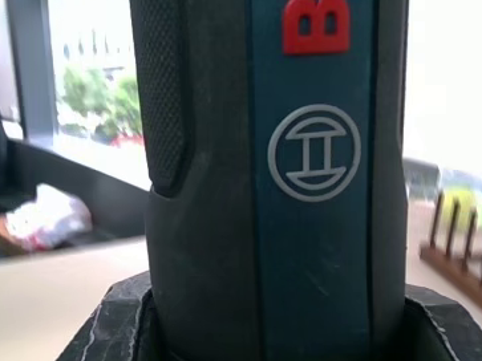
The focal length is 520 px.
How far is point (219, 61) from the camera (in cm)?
6.0
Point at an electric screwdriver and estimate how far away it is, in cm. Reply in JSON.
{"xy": [270, 17], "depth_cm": 5.9}
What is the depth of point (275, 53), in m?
0.060
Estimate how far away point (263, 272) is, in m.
0.066
